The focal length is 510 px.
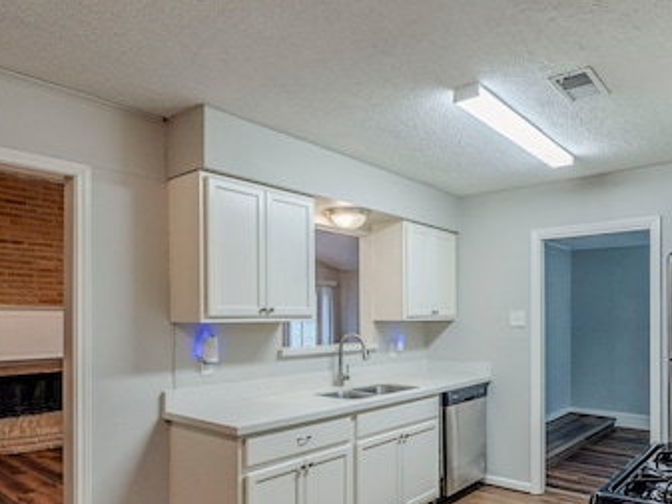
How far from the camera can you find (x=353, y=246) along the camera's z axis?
4.64 metres

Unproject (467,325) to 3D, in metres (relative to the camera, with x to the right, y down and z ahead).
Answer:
(1.17, 0.66, 4.32)

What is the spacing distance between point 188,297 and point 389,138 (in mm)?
1463

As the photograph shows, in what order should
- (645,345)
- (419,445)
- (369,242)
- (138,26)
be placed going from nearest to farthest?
(138,26), (419,445), (369,242), (645,345)

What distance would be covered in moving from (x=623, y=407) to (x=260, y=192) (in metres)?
5.53

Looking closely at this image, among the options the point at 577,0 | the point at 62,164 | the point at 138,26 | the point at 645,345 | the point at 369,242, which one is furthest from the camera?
the point at 645,345

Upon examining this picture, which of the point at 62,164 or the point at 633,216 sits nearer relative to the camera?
the point at 62,164

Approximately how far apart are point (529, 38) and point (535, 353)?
263 cm

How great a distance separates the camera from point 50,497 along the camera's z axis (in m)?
4.13

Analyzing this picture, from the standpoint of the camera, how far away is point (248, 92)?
2612 millimetres

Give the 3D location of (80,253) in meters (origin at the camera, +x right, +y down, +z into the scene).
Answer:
(-1.17, 0.03, 2.61)

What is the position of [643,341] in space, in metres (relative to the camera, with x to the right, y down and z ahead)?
(3.83, 1.12, 5.86)

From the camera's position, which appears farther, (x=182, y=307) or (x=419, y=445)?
(x=419, y=445)

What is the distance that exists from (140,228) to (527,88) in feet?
6.69

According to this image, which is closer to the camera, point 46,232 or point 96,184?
point 96,184

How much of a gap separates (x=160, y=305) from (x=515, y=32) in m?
2.13

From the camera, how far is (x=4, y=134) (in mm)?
2492

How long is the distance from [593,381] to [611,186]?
3.64m

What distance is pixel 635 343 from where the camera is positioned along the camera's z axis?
19.5 ft

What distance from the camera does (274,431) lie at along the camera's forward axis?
2500mm

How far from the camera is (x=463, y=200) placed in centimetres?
452

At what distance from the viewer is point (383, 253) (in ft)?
13.3

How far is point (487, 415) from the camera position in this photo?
4.04m
